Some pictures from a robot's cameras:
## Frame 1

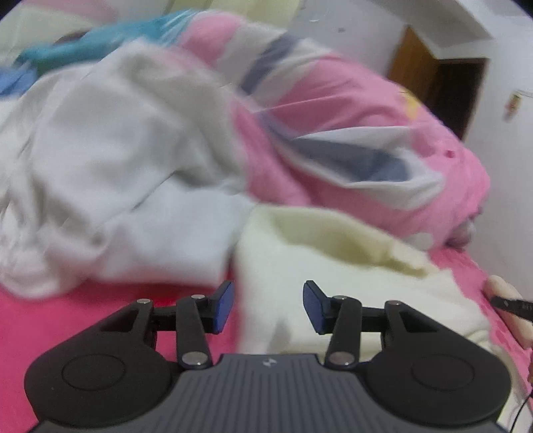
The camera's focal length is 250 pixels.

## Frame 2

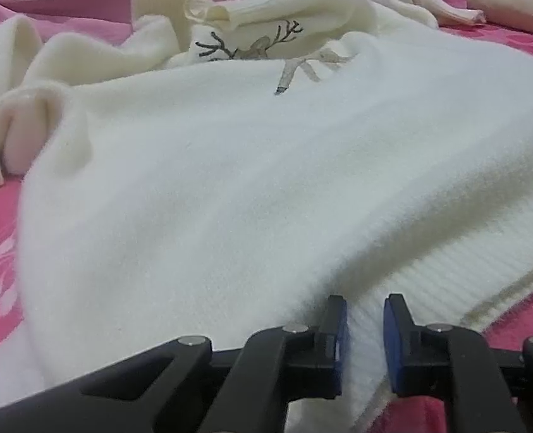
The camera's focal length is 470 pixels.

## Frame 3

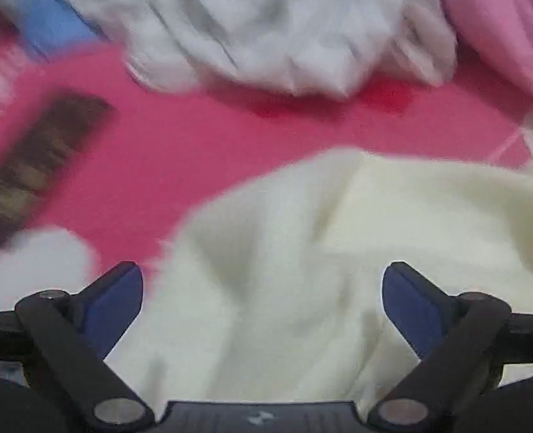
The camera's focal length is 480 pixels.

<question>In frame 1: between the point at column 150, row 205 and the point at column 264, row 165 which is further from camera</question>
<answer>point at column 264, row 165</answer>
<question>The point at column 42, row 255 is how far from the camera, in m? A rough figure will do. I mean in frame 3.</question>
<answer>0.29</answer>
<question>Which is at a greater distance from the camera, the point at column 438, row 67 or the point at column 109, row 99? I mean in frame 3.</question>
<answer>point at column 109, row 99</answer>
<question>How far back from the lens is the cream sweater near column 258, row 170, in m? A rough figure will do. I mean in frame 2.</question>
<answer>0.25</answer>
